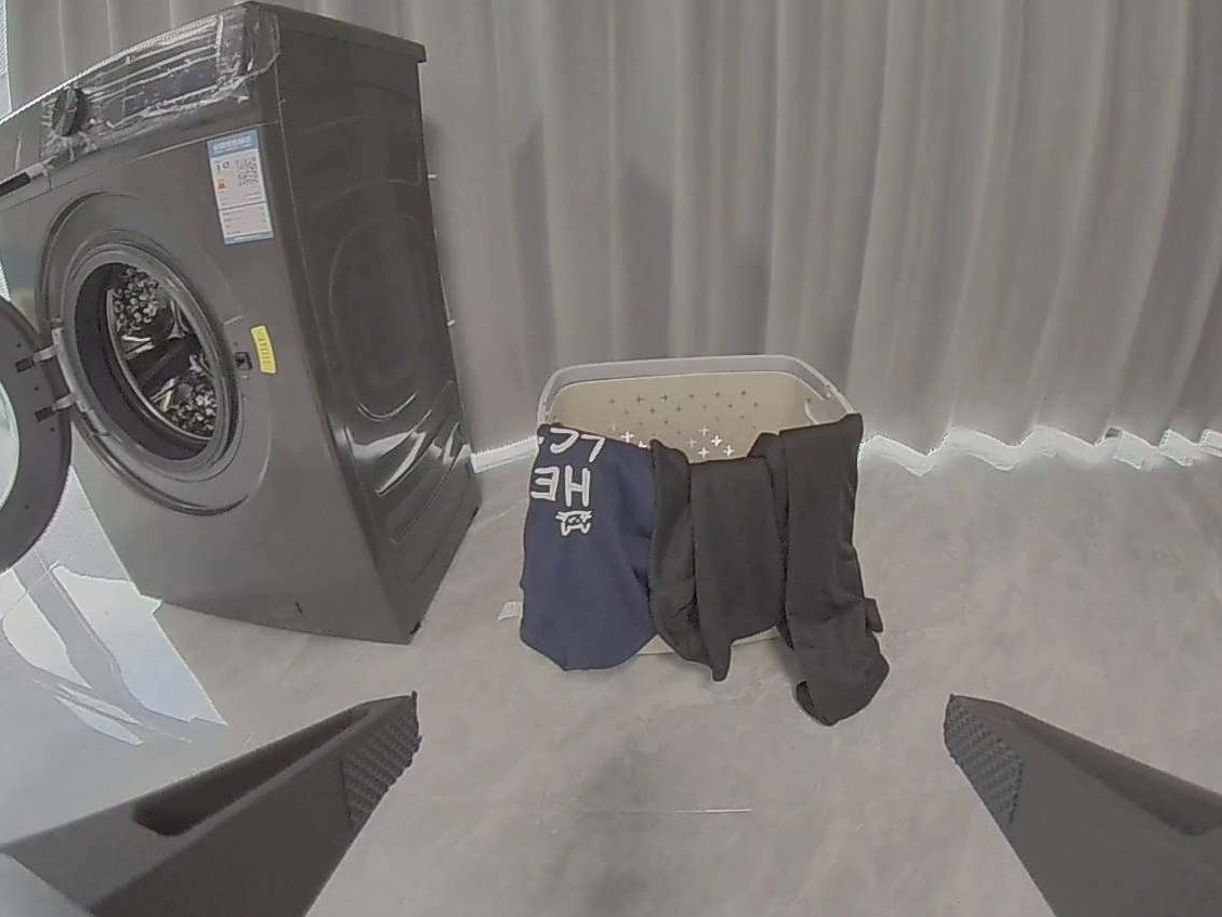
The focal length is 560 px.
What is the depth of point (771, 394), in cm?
86.1
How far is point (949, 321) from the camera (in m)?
1.074
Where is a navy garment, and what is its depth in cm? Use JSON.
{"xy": [590, 487], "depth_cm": 57.4}
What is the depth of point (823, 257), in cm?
105.9
